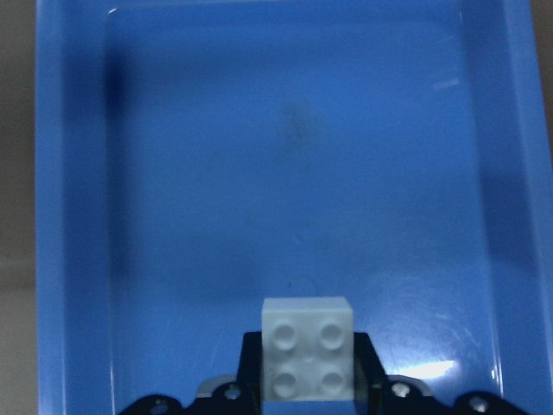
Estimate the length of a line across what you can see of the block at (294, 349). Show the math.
Physical size ≈ 3.1 cm
Endpoints: (263, 349), (352, 349)
Size in pixels = 352 - 263 = 89 px
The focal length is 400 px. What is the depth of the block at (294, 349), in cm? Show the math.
Distance = focal length · physical size / size in pixels = 400 · 3.1 / 89 = 13.9 cm
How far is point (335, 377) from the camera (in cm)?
13.9
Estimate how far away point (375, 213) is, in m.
0.231
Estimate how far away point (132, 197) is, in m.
0.228
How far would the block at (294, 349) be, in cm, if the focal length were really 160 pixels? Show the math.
Distance = focal length · physical size / size in pixels = 160 · 3.1 / 89 = 5.6 cm
